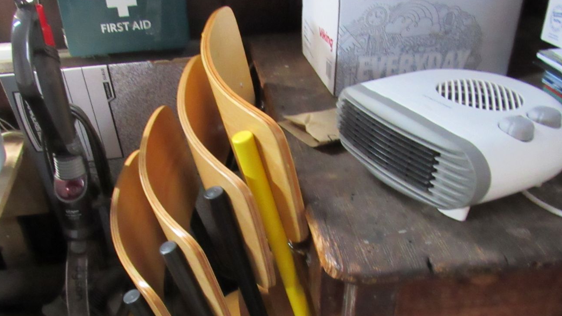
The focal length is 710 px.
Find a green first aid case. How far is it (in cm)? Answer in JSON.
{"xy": [122, 5], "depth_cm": 127.1}
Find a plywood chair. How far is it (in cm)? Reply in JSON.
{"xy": [180, 207], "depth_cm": 109.9}
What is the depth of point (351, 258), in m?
0.81
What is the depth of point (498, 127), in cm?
85.3
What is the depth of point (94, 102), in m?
1.36
